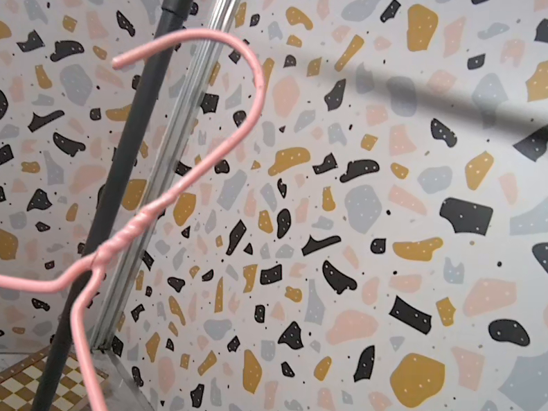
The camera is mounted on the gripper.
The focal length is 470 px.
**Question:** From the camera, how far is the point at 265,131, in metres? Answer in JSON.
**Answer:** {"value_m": 0.792}

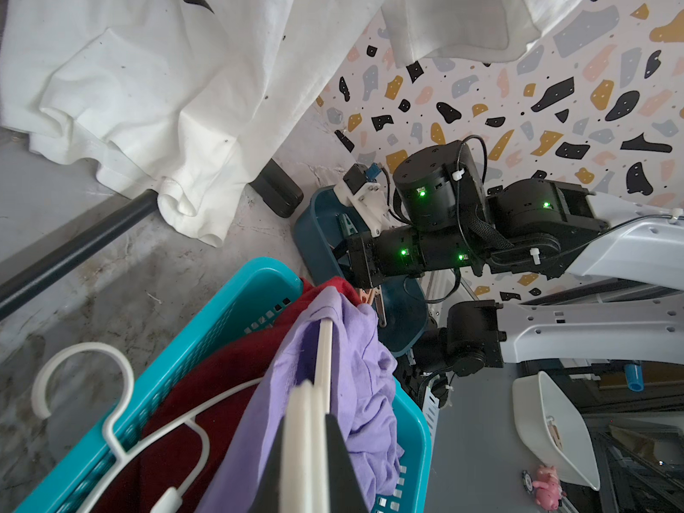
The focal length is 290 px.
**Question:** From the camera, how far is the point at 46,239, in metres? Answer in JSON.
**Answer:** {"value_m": 0.226}

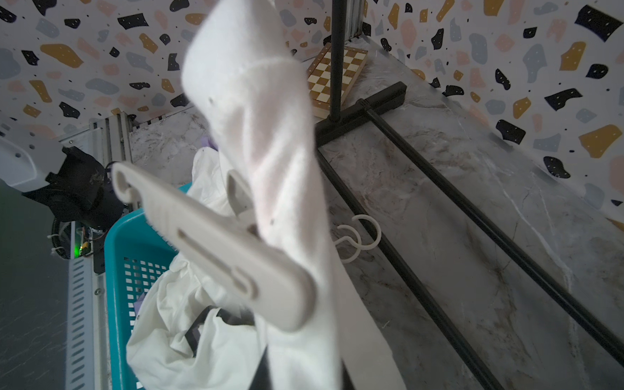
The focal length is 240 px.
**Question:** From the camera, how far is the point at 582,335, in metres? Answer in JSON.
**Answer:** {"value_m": 0.336}

